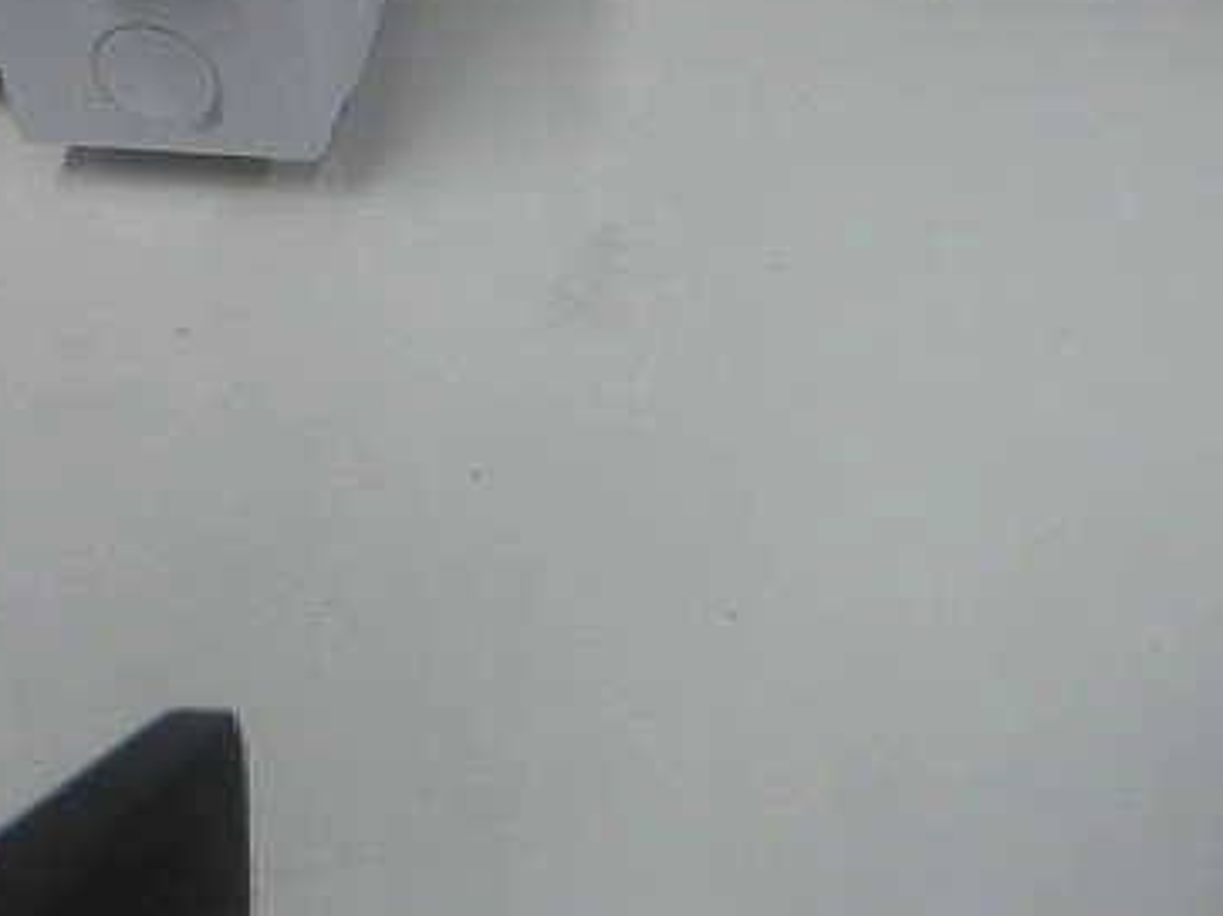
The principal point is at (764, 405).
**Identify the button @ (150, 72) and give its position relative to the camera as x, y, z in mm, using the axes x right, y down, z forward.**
-179, -96, 496

